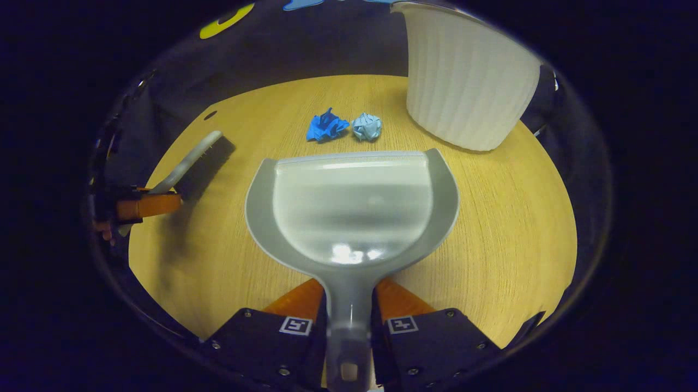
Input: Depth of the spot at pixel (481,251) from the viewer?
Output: 13.8 centimeters
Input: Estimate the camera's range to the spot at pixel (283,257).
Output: 13.2 centimeters
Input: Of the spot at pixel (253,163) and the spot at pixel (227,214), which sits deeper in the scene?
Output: The spot at pixel (253,163)
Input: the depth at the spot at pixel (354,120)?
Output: 20.5 centimeters
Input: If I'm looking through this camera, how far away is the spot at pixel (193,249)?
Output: 16.6 centimeters
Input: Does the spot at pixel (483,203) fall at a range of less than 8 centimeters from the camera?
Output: No
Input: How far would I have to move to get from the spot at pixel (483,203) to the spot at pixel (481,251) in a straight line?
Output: 6.3 centimeters
